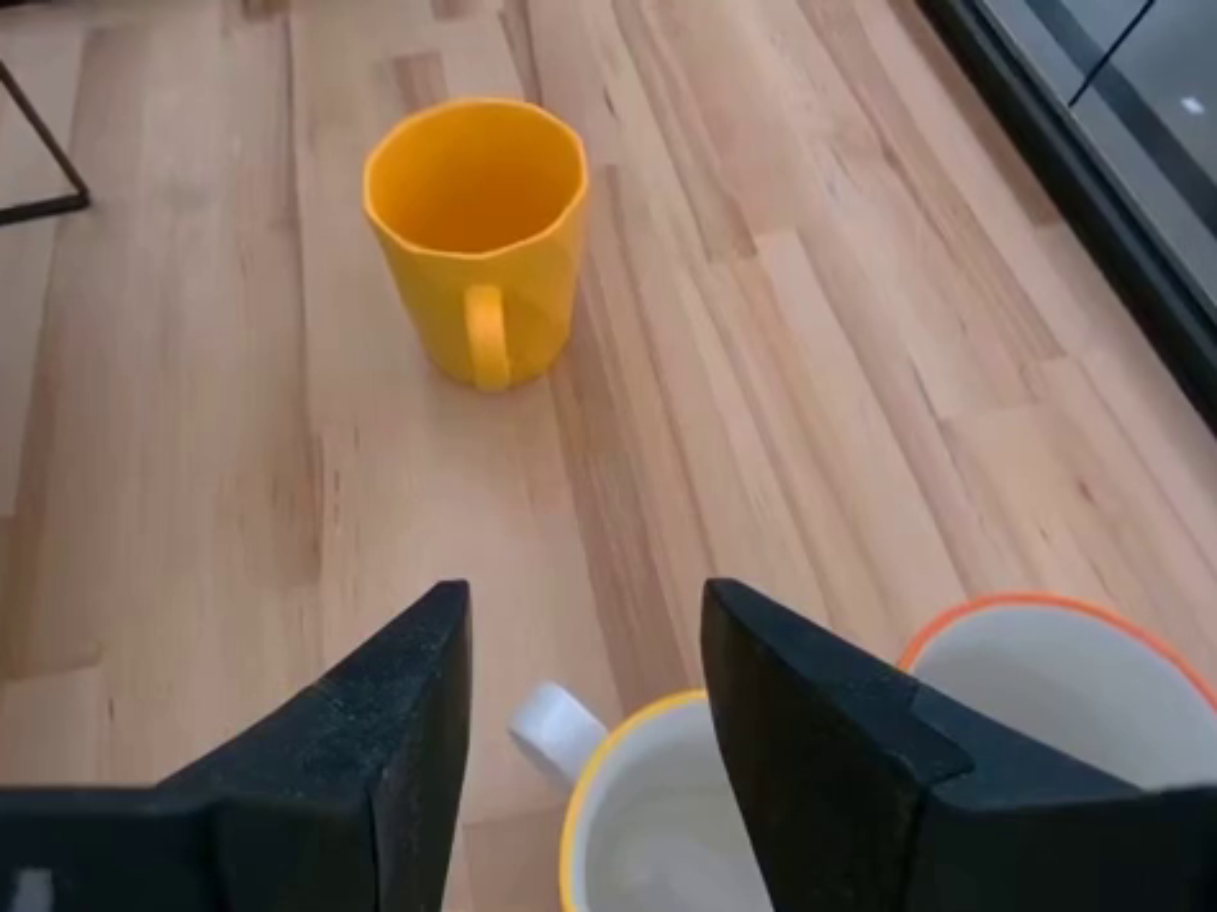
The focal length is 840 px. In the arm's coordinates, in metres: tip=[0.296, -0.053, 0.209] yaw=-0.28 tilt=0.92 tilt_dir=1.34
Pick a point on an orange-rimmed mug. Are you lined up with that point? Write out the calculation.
Orange-rimmed mug: pixel (1077, 707)
Where the gripper would land if lowered straight down: (593, 787)
Gap right in the picture ~ 0.139 m
Gap up in the picture ~ 0.024 m
Picture right, in the arm's axes = (cos(yaw), sin(yaw)) = (cos(-0.28), sin(-0.28)) = (0.961, -0.276)
Picture up, in the arm's axes = (-sin(yaw), cos(yaw)) = (0.276, 0.961)
Move = gap right * picture right + gap up * picture up = 0.139 * (0.961, -0.276) + 0.024 * (0.276, 0.961) = (0.140, -0.015) m
Goal = tip + move = (0.296, -0.053) + (0.140, -0.015) = (0.436, -0.068) m
Distance to move = sqrt(0.140**2 + (-0.015)**2) = 0.141 m
Lined up (within 0.02 m)? 0.141 >= 0.02, so no
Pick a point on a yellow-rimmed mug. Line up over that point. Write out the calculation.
Yellow-rimmed mug: pixel (666, 836)
Where the gripper would land if lowered straight down: (593, 787)
Gap right in the picture ~ 0.026 m
Gap up in the picture ~ 0.003 m
Picture right, in the arm's axes = (cos(yaw), sin(yaw)) = (cos(-0.28), sin(-0.28)) = (0.961, -0.276)
Picture up, in the arm's axes = (-sin(yaw), cos(yaw)) = (0.276, 0.961)
Move = gap right * picture right + gap up * picture up = 0.026 * (0.961, -0.276) + 0.003 * (0.276, 0.961) = (0.026, -0.004) m
Goal = tip + move = (0.296, -0.053) + (0.026, -0.004) = (0.322, -0.057) m
Distance to move = sqrt(0.026**2 + (-0.004)**2) = 0.026 m
Lined up already (within 0.02 m)? 0.026 >= 0.02, so no
